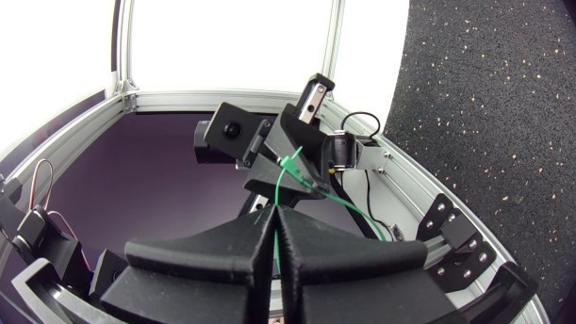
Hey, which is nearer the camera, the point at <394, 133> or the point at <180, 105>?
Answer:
The point at <394, 133>
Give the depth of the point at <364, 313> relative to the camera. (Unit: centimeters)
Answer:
~3.2 cm
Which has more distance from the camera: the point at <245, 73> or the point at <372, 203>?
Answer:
The point at <245, 73>
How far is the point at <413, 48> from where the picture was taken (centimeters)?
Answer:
~34.8 cm
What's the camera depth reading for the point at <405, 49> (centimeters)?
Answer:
~36.9 cm
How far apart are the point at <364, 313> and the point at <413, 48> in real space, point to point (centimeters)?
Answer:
~48.2 cm
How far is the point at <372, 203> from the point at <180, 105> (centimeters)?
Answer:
~68.1 cm
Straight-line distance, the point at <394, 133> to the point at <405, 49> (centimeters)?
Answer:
~19.3 cm
